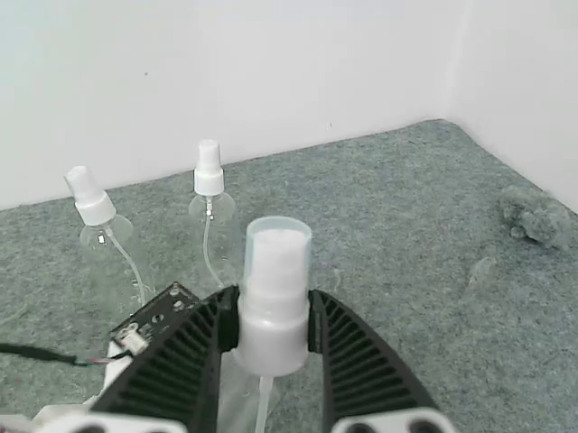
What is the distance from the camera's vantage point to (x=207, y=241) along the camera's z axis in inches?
12.15

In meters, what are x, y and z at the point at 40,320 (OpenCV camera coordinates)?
(-0.200, 0.087, 0.333)

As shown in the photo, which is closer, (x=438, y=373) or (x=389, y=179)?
(x=438, y=373)

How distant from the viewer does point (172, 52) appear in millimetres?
395

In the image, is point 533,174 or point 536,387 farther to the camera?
point 533,174

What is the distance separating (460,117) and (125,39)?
42.7 centimetres

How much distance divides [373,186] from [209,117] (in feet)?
0.636

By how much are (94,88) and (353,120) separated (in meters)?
0.297

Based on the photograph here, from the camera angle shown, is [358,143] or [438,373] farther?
[358,143]

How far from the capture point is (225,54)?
41.4 cm

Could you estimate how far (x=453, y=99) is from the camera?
55.8 centimetres

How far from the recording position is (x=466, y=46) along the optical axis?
513mm

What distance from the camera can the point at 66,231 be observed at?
40.9 centimetres

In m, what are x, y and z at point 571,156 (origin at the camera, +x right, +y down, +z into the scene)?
(0.305, -0.062, 0.437)

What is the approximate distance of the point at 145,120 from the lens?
0.427 m

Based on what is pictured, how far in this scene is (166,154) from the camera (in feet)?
1.506

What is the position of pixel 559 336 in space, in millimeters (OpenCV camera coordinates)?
(211, 95, 314)

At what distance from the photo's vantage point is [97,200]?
252mm

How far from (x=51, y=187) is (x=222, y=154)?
186 mm

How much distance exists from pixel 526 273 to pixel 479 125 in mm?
248

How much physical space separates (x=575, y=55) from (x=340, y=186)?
0.858 ft
